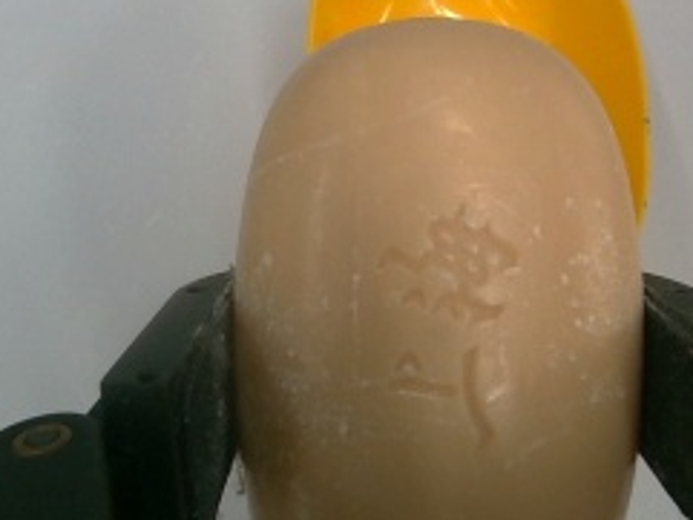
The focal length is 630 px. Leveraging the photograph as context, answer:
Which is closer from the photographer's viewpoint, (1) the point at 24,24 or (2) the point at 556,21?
(2) the point at 556,21

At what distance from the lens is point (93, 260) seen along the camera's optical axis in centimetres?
18.9

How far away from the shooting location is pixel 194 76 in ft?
0.65

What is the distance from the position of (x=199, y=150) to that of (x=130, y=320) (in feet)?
0.18

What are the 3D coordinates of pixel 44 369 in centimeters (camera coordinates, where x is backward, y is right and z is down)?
(-18.4, -8.7, 3.2)

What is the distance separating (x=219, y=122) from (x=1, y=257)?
0.248 ft

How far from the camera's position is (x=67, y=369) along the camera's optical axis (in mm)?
183

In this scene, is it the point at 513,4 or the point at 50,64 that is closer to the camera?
the point at 513,4

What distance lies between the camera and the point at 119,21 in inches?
7.94

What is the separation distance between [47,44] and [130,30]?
1.02 inches

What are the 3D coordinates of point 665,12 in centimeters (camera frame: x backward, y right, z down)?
(-20.1, 10.5, -8.1)

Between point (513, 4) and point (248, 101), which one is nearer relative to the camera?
point (513, 4)

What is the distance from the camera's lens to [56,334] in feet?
0.61

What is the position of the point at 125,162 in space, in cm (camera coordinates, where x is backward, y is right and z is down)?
(-19.4, -6.6, -2.9)

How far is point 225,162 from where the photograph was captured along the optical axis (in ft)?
0.63

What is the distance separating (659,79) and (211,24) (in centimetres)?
14.4

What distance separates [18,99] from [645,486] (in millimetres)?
221

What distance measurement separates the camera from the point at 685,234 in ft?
0.61

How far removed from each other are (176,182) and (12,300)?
5.9 cm

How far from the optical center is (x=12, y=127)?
19.6cm

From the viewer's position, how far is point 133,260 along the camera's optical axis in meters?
0.19
